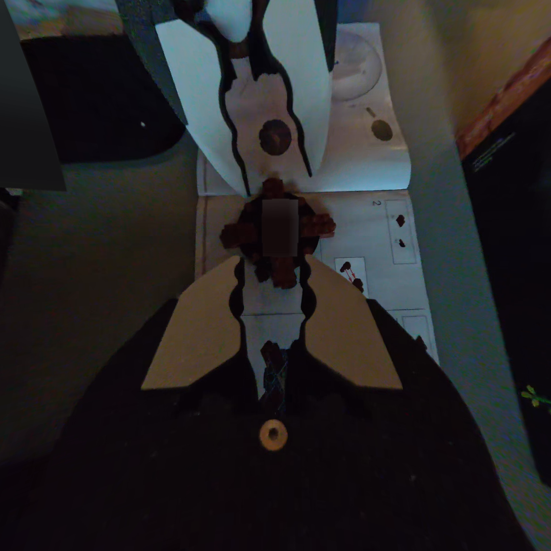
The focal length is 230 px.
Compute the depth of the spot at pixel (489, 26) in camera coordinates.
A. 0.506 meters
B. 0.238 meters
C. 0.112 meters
B
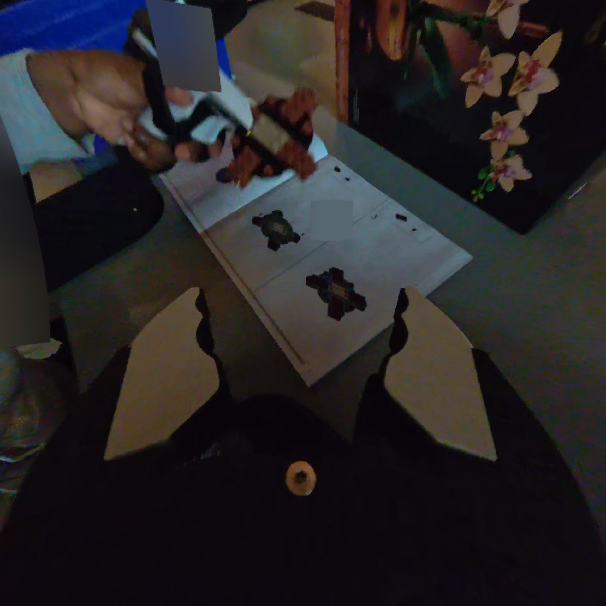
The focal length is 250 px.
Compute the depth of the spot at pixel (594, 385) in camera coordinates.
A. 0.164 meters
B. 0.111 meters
A
